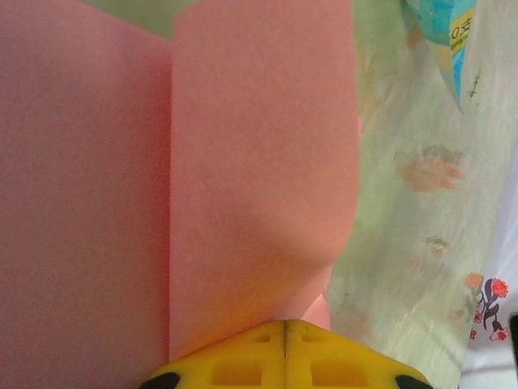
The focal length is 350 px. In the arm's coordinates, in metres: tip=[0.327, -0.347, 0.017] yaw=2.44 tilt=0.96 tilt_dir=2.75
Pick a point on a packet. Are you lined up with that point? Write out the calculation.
Packet: at (440, 28)
Going straight down, the gripper lands at: (285, 316)
Error right in the image ≈ 0.061 m
Error up in the image ≈ 0.081 m
Image right, in the arm's axes = (cos(yaw), sin(yaw)) = (cos(2.44), sin(2.44)) = (-0.764, 0.645)
Image up, in the arm's axes = (-sin(yaw), cos(yaw)) = (-0.645, -0.764)
Move = error right · image right + error up · image up = 0.061 · (-0.764, 0.645) + 0.081 · (-0.645, -0.764) = (-0.099, -0.023) m
Target = tip + move = (0.327, -0.347) + (-0.099, -0.023) = (0.228, -0.370) m
Length of the move = √((-0.099)² + (-0.023)²) = 0.102 m
Lined up (within 0.02 m)? 0.102 ≥ 0.02, so no
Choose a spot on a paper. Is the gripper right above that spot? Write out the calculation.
Paper: at (255, 173)
Going straight down, the gripper lands at: (285, 316)
Error right in the image ≈ -0.014 m
Error up in the image ≈ 0.042 m
Image right, in the arm's axes = (cos(yaw), sin(yaw)) = (cos(2.44), sin(2.44)) = (-0.764, 0.645)
Image up, in the arm's axes = (-sin(yaw), cos(yaw)) = (-0.645, -0.764)
Move = error right · image right + error up · image up = -0.014 · (-0.764, 0.645) + 0.042 · (-0.645, -0.764) = (-0.016, -0.041) m
Target = tip + move = (0.327, -0.347) + (-0.016, -0.041) = (0.311, -0.388) m
Length of the move = √((-0.016)² + (-0.041)²) = 0.044 m
Lined up (within 0.02 m)? 0.044 ≥ 0.02, so no
